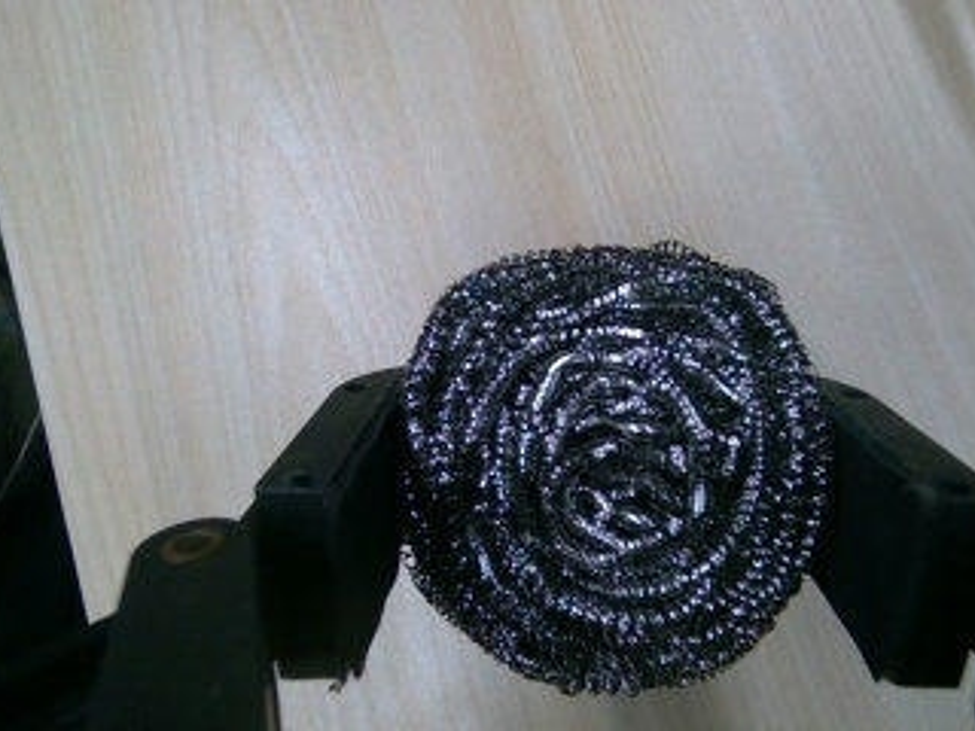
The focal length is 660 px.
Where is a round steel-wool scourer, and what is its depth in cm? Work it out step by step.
Location: (616, 479)
Edges: (618, 248), (618, 689)
Apparent size = 689 − 248 = 441 px
Actual size ≈ 4.9 cm
Depth = focal length × actual size / apparent size = 660 × 4.9 / 441 = 7.3 cm
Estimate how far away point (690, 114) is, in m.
0.147
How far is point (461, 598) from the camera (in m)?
0.074
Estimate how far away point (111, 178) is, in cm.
16.2
